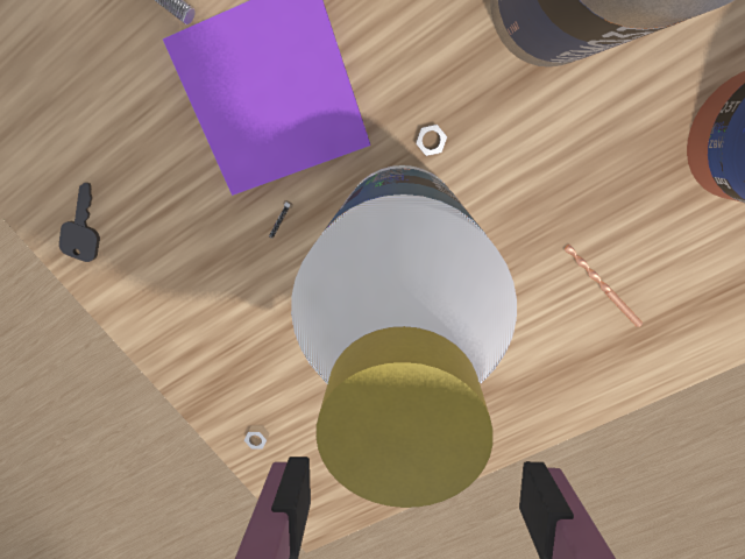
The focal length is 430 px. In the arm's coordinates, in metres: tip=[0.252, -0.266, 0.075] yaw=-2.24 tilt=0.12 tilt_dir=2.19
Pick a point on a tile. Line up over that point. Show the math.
Tile: at (269, 90)
Going straight down, the gripper lands at: (407, 309)
Offset right in the image ≈ -0.069 m
Offset up in the image ≈ 0.113 m
Image right, in the arm's axes = (cos(yaw), sin(yaw)) = (cos(-2.24), sin(-2.24)) = (-0.620, -0.784)
Image up, in the arm's axes = (-sin(yaw), cos(yaw)) = (0.784, -0.620)
Move = offset right × image right + offset up × image up = -0.069 × (-0.620, -0.784) + 0.113 × (0.784, -0.620) = (0.131, -0.016) m
Target = tip + move = (0.252, -0.266) + (0.131, -0.016) = (0.383, -0.282) m
Length of the move = √(0.131² + (-0.016)²) = 0.132 m
Lined up to begin with (within 0.02 m)? 0.132 ≥ 0.02, so no
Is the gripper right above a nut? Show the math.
Nut: at (440, 143)
Going straight down, the gripper lands at: (407, 309)
Offset right in the image ≈ 0.013 m
Offset up in the image ≈ 0.089 m
Image right, in the arm's axes = (cos(yaw), sin(yaw)) = (cos(-2.24), sin(-2.24)) = (-0.620, -0.784)
Image up, in the arm's axes = (-sin(yaw), cos(yaw)) = (0.784, -0.620)
Move = offset right × image right + offset up × image up = 0.013 × (-0.620, -0.784) + 0.089 × (0.784, -0.620) = (0.062, -0.065) m
Target = tip + move = (0.252, -0.266) + (0.062, -0.065) = (0.314, -0.331) m
Length of the move = √(0.062² + (-0.065)²) = 0.090 m
Lined up (within 0.02 m)? 0.090 ≥ 0.02, so no
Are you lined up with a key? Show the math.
Key: at (80, 230)
Going straight down, the gripper lands at: (407, 309)
Offset right in the image ≈ -0.181 m
Offset up in the image ≈ 0.043 m
Image right, in the arm's axes = (cos(yaw), sin(yaw)) = (cos(-2.24), sin(-2.24)) = (-0.620, -0.784)
Image up, in the arm's axes = (-sin(yaw), cos(yaw)) = (0.784, -0.620)
Move = offset right × image right + offset up × image up = -0.181 × (-0.620, -0.784) + 0.043 × (0.784, -0.620) = (0.146, 0.115) m
Target = tip + move = (0.252, -0.266) + (0.146, 0.115) = (0.398, -0.151) m
Length of the move = √(0.146² + 0.115²) = 0.186 m
Lined up (within 0.02 m)? 0.186 ≥ 0.02, so no
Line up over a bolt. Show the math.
Bolt: at (281, 218)
Going straight down, the gripper lands at: (407, 309)
Offset right in the image ≈ -0.069 m
Offset up in the image ≈ 0.051 m
Image right, in the arm's axes = (cos(yaw), sin(yaw)) = (cos(-2.24), sin(-2.24)) = (-0.620, -0.784)
Image up, in the arm's axes = (-sin(yaw), cos(yaw)) = (0.784, -0.620)
Move = offset right × image right + offset up × image up = -0.069 × (-0.620, -0.784) + 0.051 × (0.784, -0.620) = (0.083, 0.022) m
Target = tip + move = (0.252, -0.266) + (0.083, 0.022) = (0.335, -0.244) m
Length of the move = √(0.083² + 0.022²) = 0.086 m
Lined up to begin with (within 0.02 m)? 0.086 ≥ 0.02, so no
